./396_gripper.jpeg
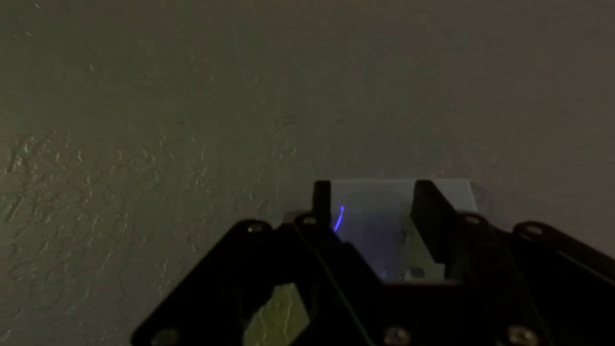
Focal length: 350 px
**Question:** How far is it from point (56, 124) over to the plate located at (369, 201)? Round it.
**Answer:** 7 inches

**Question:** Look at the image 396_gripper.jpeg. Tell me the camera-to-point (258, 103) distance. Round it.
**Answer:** 9 inches

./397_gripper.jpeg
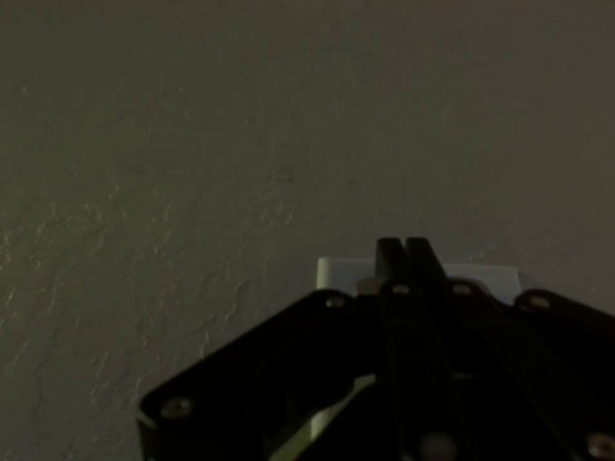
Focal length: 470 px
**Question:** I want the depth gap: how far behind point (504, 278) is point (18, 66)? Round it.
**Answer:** 2 inches

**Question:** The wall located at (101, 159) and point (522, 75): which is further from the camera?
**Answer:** point (522, 75)

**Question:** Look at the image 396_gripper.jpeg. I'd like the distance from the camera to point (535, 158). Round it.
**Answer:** 8 inches

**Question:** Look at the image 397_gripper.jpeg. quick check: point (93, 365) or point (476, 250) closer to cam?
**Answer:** point (93, 365)

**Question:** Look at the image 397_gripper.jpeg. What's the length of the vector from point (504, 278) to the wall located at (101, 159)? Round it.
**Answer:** 7 inches

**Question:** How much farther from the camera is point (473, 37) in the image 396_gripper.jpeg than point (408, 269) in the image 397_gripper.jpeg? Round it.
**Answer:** 4 inches

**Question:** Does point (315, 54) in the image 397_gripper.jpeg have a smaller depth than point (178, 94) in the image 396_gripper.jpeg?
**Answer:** nope

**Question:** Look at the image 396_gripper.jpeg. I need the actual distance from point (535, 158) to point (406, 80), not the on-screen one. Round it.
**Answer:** 3 inches

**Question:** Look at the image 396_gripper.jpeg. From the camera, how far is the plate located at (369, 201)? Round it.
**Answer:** 7 inches

